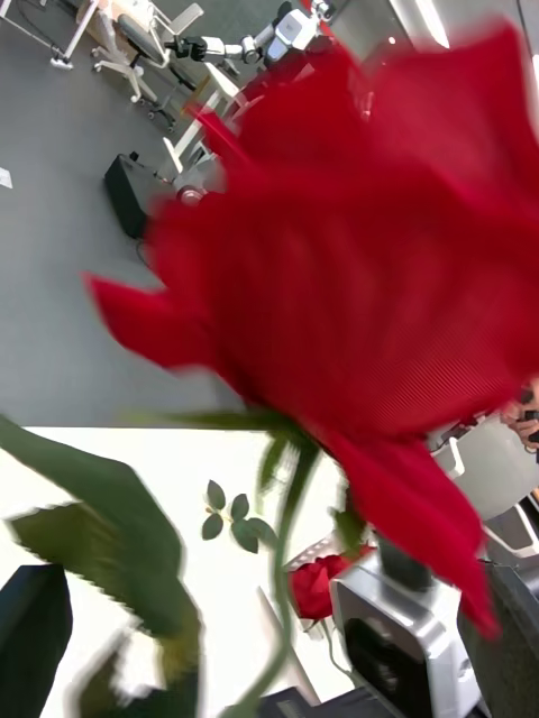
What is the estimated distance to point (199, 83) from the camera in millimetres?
4597

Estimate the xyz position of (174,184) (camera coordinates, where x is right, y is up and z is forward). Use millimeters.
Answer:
(-613, 1161, 2909)

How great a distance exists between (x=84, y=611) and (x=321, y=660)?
345mm

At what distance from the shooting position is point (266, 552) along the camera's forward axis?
66.0 cm

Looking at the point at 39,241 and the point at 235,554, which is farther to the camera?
the point at 39,241

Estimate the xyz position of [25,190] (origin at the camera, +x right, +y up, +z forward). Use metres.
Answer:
(-1.208, 0.848, 2.180)

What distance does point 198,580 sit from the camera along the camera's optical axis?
552mm

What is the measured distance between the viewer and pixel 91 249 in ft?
7.427

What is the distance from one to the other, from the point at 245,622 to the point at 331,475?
422 mm

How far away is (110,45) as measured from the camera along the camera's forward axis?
428.0 centimetres

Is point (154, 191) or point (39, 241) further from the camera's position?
point (154, 191)

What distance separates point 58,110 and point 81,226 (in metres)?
1.303

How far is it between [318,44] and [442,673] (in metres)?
3.062

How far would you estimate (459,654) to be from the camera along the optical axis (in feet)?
0.458

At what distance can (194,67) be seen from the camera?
14.818 ft

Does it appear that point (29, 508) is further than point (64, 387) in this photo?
No

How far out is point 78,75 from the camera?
3.666 metres
